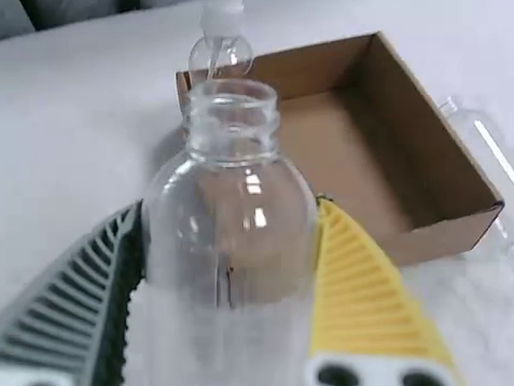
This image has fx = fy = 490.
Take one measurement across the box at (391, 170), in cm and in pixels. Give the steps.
True size ~ 17.2 cm
Opposite edges: (299, 47), (455, 255)
Size in pixels = sqrt((455 - 299)**2 + (255 - 47)**2) = 260 px
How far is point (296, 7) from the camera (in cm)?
48.5
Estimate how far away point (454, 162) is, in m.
0.291
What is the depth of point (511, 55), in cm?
40.5
